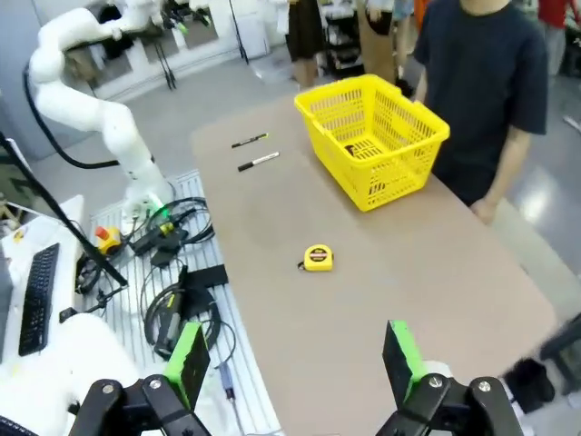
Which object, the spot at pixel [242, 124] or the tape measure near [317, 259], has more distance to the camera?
spot at pixel [242, 124]
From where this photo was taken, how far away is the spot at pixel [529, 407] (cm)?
100.7
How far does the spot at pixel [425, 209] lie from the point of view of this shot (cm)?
76.2
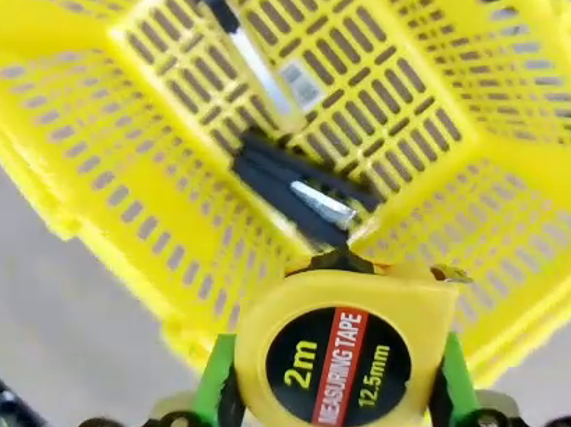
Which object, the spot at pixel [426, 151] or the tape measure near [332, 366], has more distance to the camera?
spot at pixel [426, 151]
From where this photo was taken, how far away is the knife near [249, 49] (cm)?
37.8
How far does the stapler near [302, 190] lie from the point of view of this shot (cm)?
39.4
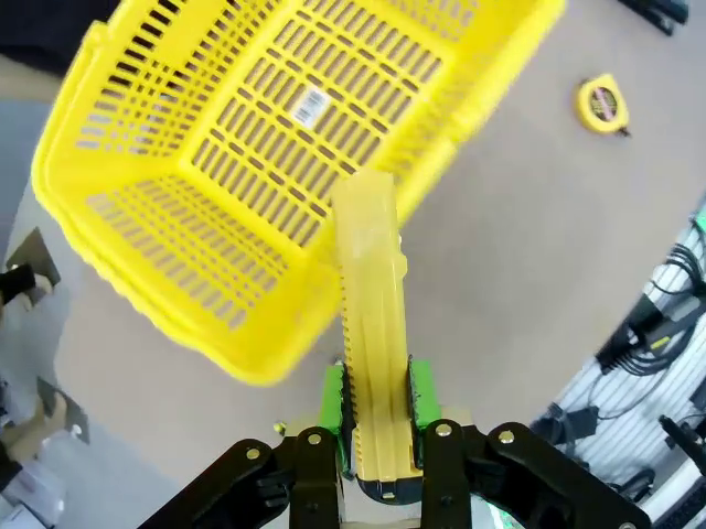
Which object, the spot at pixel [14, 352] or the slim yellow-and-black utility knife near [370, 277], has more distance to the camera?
spot at pixel [14, 352]
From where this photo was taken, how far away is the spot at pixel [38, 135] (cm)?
135.1
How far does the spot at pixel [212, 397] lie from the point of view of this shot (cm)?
48.7
